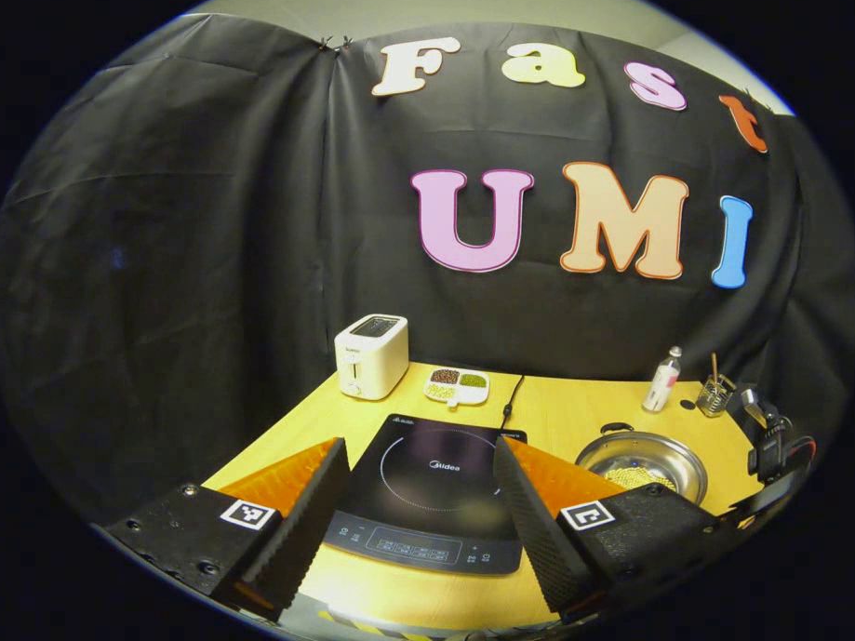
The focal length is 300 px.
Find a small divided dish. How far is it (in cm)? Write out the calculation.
Position in the image: (457, 386)
Endpoints: (424, 387), (488, 387)
Apparent size = 488 − 424 = 64 px
True size ≈ 16.0 cm
Distance from the camera = focal length × true size / apparent size = 300 × 16.0 / 64 = 75.0 cm
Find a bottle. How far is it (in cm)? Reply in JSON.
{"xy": [668, 367], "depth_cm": 49.7}
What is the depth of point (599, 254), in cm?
62.7
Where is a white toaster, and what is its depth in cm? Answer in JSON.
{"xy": [370, 344], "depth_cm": 62.3}
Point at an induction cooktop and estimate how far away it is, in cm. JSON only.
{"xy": [420, 518], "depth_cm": 29.6}
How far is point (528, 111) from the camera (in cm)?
56.7
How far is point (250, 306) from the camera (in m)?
0.69
